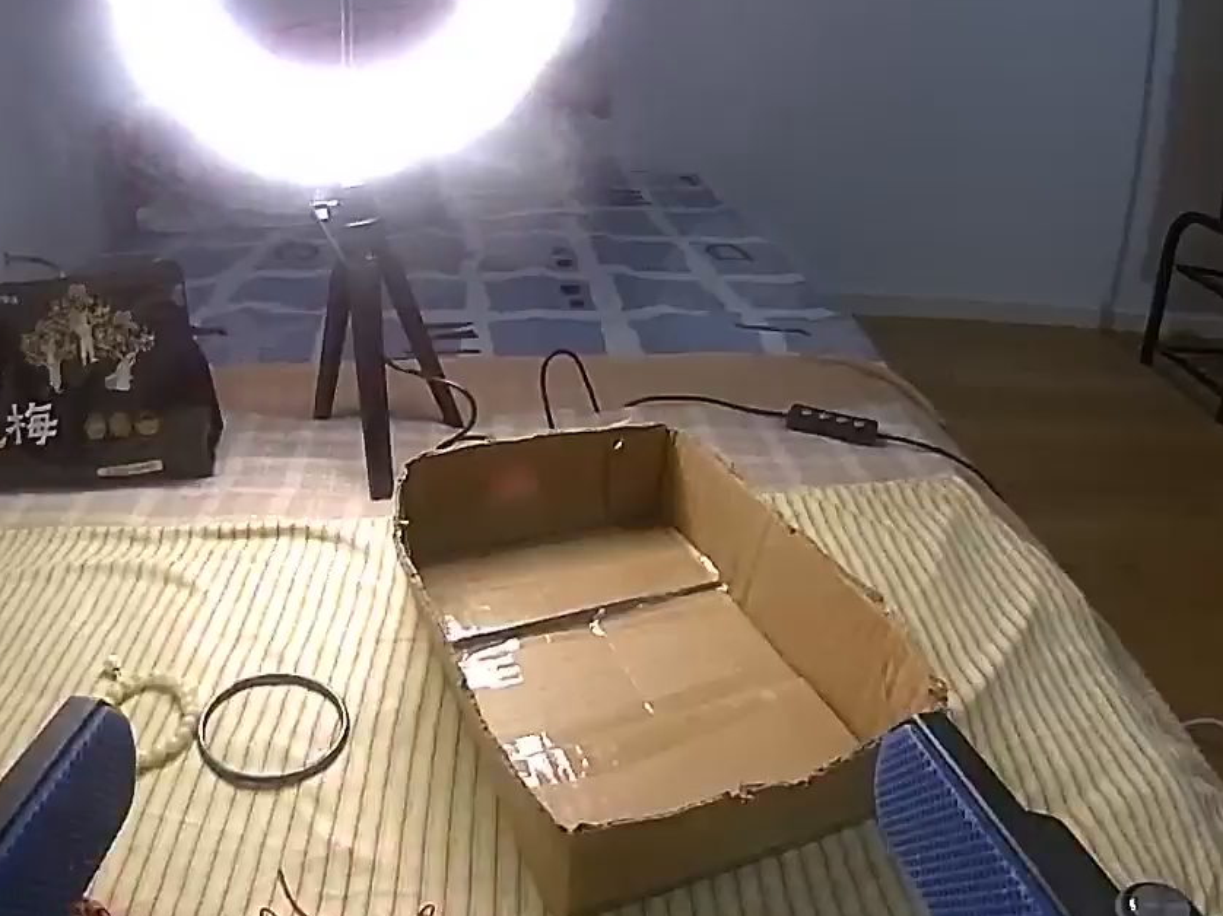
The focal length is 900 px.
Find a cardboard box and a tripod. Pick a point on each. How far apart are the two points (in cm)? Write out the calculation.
Cardboard box: at (680, 690), depth ≈ 40.1 cm
Tripod: at (364, 276), depth ≈ 57.7 cm
Difference across the image ≈ 28.2 cm
Depth difference = 57.7 − 40.1 = 17.6 cm
Distance = √(difference across the image² + depth difference²) = √(28.2² + 17.6²) = 33.2 cm
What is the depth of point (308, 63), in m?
0.51
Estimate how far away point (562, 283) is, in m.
1.05
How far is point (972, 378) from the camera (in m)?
1.60
